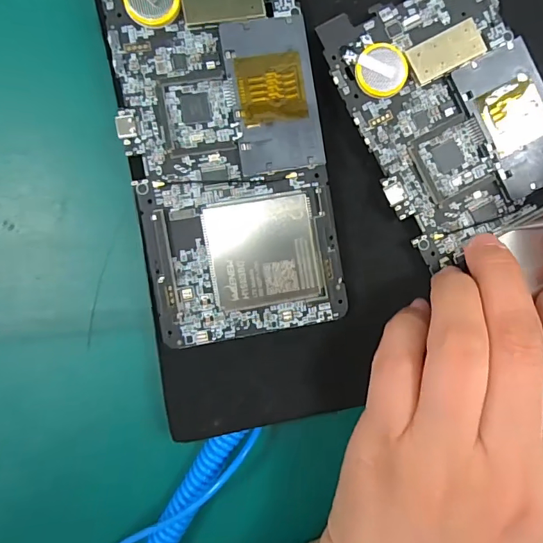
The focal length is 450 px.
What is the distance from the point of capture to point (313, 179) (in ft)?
0.569

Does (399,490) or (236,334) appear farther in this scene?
(236,334)

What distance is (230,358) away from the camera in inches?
7.20

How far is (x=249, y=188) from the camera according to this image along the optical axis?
17.3 cm

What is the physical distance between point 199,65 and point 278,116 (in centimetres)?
3.6

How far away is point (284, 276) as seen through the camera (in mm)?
174

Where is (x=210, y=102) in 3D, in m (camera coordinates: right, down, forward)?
(-0.023, -0.065, 0.168)

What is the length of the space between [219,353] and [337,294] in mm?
52

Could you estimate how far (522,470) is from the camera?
5.18 inches

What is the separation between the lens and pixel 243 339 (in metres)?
0.182

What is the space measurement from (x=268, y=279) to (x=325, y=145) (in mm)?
57

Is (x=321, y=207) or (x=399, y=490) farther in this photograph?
(x=321, y=207)

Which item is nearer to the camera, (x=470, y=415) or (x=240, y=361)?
(x=470, y=415)

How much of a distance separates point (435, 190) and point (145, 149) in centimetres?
11.4

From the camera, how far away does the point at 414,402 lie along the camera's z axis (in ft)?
0.469

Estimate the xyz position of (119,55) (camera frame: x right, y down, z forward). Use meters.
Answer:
(-0.056, -0.080, 0.165)

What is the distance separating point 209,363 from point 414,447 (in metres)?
0.082

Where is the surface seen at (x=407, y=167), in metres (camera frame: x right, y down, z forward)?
(0.055, -0.042, 0.171)

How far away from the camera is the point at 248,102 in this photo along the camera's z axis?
0.165 metres

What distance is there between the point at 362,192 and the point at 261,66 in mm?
63

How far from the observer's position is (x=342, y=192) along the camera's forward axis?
178mm
